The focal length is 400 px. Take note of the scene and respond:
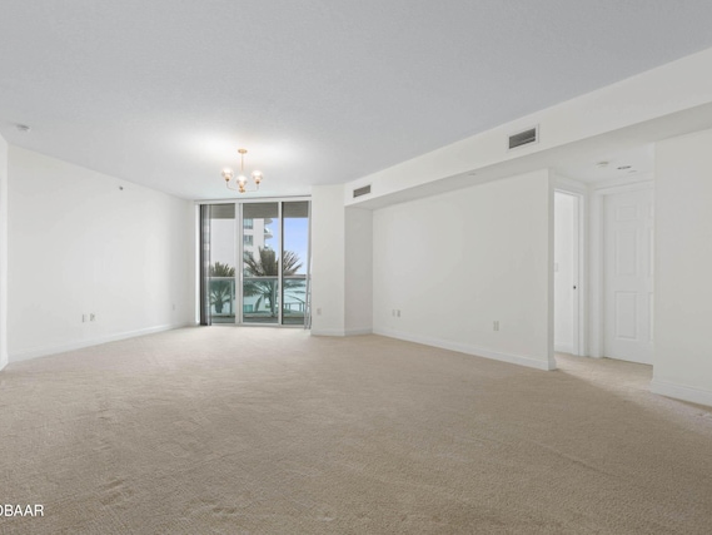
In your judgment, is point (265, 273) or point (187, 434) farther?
point (265, 273)

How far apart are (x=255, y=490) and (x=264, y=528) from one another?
1.05 ft

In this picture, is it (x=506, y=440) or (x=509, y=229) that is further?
(x=509, y=229)

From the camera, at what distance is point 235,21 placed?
99.1 inches

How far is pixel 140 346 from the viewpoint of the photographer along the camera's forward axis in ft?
19.8

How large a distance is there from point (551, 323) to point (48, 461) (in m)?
4.79

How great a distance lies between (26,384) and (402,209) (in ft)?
18.2

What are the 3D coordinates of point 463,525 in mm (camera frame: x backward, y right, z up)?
(-1784, 470, -1132)

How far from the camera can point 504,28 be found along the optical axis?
105 inches

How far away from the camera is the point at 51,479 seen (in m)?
2.11

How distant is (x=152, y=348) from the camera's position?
19.2 ft

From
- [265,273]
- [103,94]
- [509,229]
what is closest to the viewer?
[103,94]

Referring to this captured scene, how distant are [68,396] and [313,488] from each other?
2.80 meters

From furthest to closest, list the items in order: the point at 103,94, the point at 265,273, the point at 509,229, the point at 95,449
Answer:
the point at 265,273, the point at 509,229, the point at 103,94, the point at 95,449

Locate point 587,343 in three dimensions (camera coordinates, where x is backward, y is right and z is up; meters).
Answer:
(-5.65, 3.18, -1.05)

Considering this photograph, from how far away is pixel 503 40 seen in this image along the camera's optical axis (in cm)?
281

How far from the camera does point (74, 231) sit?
18.9ft

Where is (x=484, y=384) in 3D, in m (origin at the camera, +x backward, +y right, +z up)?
(-4.13, 1.30, -1.18)

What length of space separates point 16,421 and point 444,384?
363 centimetres

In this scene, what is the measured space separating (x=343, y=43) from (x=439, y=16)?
659 mm

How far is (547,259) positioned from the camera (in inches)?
188

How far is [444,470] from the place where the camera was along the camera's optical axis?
2.27 metres

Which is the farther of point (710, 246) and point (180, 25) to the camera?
point (710, 246)
